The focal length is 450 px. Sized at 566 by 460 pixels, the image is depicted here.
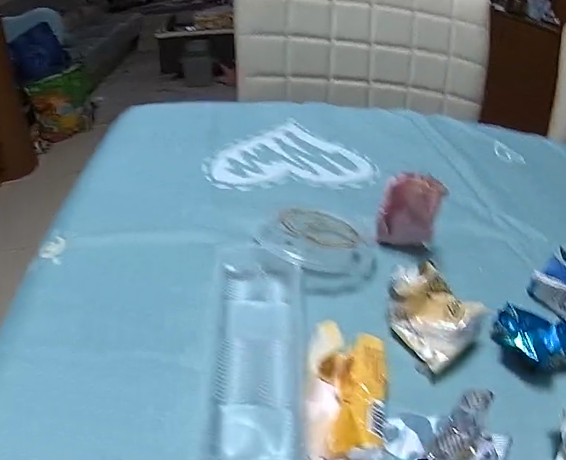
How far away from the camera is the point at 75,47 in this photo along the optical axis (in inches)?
107.96

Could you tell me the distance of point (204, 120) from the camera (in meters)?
0.525

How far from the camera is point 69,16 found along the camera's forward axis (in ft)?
12.332

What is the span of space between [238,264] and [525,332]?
0.197 metres

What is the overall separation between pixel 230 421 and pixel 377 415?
75 mm

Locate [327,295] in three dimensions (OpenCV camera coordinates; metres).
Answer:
(0.029, 0.042, 0.290)

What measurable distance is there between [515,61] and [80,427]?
7.381 ft

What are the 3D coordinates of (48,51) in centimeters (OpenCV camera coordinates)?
(-131.2, -115.1, 225.5)

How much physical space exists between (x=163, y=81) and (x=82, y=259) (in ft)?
10.427

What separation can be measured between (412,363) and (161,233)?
0.207 m

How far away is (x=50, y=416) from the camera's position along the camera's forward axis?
203 mm

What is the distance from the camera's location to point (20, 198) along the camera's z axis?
1855 millimetres

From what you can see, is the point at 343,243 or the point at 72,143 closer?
the point at 343,243

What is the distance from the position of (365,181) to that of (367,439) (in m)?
0.277

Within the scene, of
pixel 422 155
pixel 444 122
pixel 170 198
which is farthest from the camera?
pixel 444 122

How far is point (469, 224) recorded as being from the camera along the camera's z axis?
0.375 metres

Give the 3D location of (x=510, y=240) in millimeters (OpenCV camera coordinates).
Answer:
(202, -1, 362)

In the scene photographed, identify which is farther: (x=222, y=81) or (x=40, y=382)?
(x=222, y=81)

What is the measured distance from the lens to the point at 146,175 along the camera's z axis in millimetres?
412

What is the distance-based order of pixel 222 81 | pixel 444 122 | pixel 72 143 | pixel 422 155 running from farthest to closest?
pixel 222 81
pixel 72 143
pixel 444 122
pixel 422 155

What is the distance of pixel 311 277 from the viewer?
30.4cm

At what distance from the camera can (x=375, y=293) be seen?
29.5 cm

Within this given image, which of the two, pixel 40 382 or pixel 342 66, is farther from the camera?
pixel 342 66
